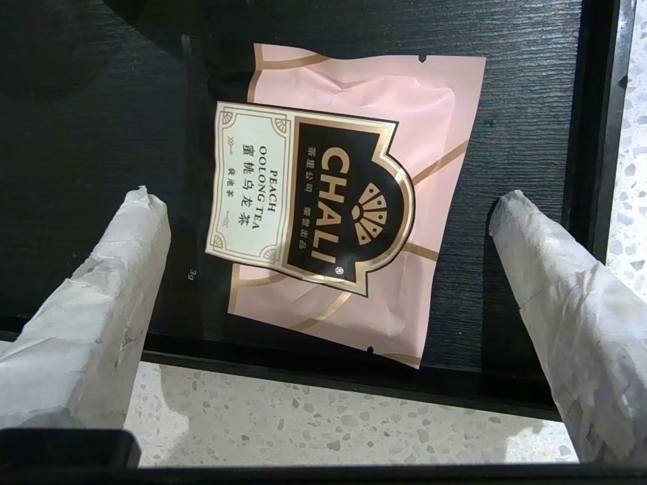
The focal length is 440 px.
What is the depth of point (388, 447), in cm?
15.6
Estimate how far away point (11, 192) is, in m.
0.177
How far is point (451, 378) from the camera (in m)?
0.137
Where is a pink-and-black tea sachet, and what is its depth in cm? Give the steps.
Position in the image: (334, 203)
Edges: (314, 336), (334, 58)
Apparent size = √((334 − 314)² + (336 − 58)²) = 279 px
Physical size ≈ 8.7 cm
Distance = focal length × physical size / apparent size = 440 × 8.7 / 279 = 13.7 cm
